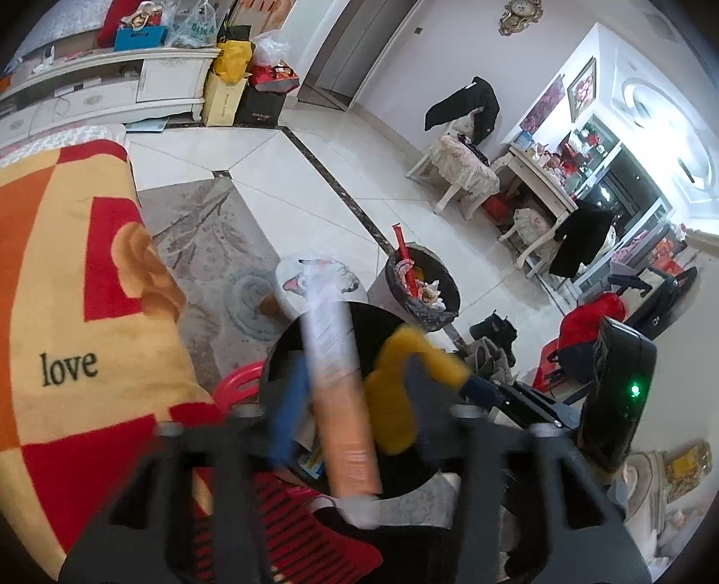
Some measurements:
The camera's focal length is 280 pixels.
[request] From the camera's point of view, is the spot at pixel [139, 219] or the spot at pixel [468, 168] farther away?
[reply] the spot at pixel [468, 168]
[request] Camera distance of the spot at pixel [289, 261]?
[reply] approximately 0.72 m
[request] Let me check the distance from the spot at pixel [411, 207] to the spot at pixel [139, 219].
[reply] approximately 1.69 m
